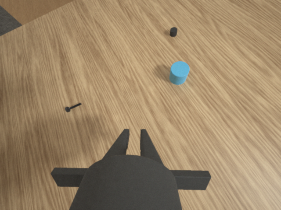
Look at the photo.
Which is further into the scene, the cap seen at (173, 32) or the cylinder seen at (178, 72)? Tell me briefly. That would be the cap.
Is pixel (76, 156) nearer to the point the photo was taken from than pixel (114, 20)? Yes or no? Yes
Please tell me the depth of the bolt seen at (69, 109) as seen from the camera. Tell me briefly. Somewhere near 26.4 cm.
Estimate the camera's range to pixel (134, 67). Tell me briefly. Maybe 28.4 cm.
